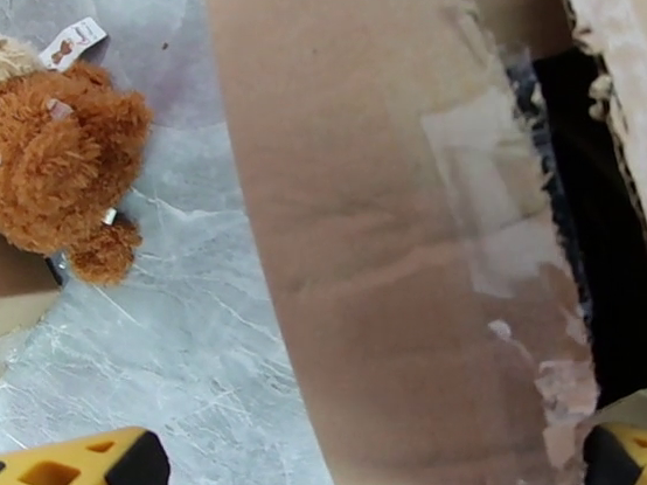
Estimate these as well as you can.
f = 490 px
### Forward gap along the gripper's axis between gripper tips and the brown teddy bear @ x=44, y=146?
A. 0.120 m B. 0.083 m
A

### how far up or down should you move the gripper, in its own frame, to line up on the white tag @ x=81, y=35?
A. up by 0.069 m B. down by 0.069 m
A

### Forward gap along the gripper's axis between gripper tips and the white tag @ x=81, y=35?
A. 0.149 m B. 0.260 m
B

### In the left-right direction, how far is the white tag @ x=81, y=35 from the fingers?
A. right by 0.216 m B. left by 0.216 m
B

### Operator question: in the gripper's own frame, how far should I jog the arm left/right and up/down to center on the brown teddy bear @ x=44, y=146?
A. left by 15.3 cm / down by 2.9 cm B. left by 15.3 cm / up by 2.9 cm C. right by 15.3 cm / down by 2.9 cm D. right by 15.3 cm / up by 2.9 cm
B

